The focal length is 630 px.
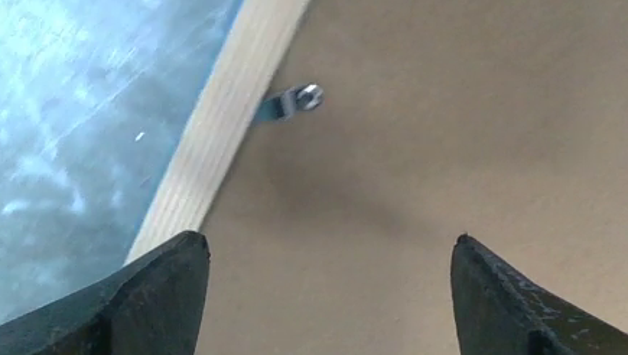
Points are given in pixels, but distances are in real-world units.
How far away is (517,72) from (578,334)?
11.0 centimetres

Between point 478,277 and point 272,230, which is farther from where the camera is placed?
point 272,230

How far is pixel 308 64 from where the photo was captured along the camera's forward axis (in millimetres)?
174

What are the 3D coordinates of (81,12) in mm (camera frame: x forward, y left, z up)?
(172, 63, 45)

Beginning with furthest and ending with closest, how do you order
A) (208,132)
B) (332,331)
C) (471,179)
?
(332,331), (471,179), (208,132)

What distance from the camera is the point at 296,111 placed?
18.0cm

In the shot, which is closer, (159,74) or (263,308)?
(159,74)

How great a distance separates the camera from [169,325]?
0.120 m

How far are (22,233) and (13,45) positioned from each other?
0.060 meters

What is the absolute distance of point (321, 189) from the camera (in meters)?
0.192

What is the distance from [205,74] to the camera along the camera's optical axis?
18.3 centimetres

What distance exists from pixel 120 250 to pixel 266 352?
60mm

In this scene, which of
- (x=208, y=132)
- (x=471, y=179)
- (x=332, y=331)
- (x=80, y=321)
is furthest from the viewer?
(x=332, y=331)

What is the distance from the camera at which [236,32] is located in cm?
15.8

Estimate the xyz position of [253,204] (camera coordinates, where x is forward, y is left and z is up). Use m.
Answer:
(0.192, 0.018, -0.008)

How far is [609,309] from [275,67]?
154 millimetres

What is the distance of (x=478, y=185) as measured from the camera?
19.5 centimetres

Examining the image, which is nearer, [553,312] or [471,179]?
[553,312]

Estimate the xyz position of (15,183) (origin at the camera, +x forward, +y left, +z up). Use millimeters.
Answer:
(193, 90, -2)

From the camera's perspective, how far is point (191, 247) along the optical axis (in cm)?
13.5

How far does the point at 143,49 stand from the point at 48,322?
0.340 feet

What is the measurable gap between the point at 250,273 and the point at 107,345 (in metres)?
0.113

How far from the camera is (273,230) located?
0.645 feet
